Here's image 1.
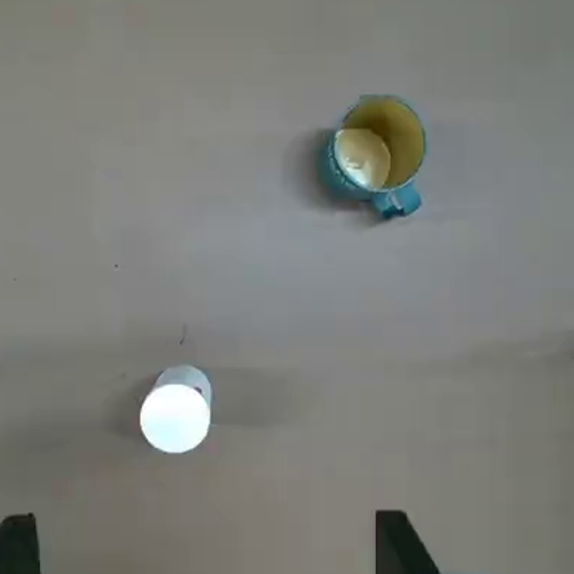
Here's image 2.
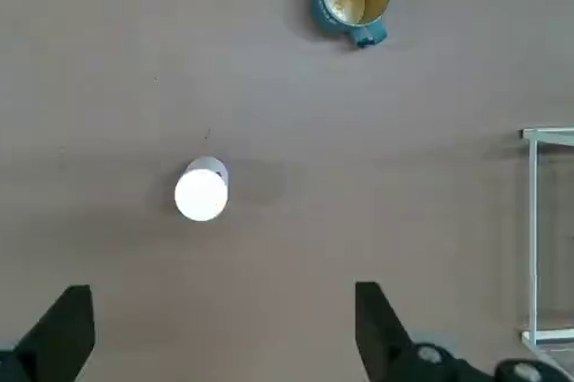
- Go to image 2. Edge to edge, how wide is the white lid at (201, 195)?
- 5.7 cm
